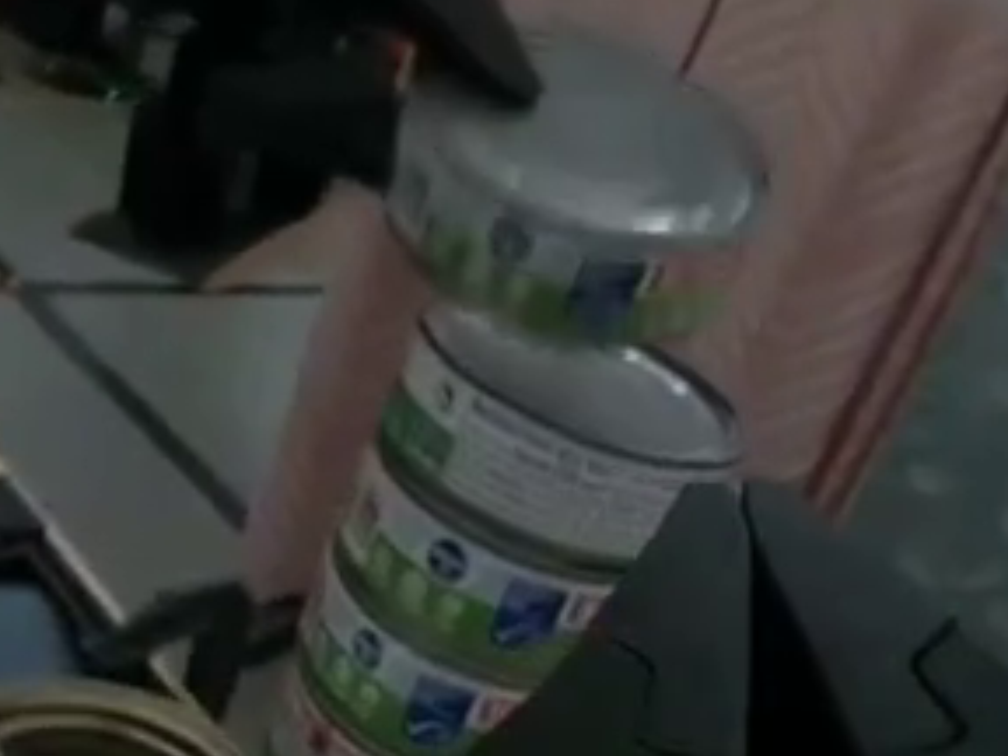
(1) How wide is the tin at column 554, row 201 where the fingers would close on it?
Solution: 7.0 cm
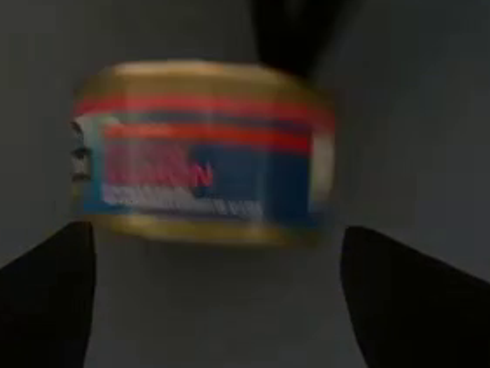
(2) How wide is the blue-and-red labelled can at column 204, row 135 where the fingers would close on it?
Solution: 4.5 cm
